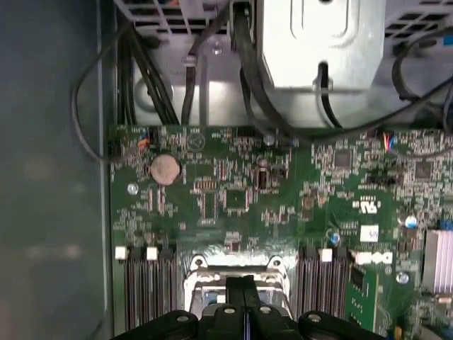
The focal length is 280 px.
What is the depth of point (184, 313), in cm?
10.5
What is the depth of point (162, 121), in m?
0.20
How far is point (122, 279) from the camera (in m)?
0.20
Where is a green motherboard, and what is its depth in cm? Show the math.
Position in the image: (195, 190)
Edges: (112, 230), (424, 234)
Size in pixels = sqrt((424 - 112)^2 + (234 - 230)^2) = 312 px
Physical size: about 22.4 cm
Distance = focal length * physical size / size in pixels = 280 * 22.4 / 312 = 20.1 cm
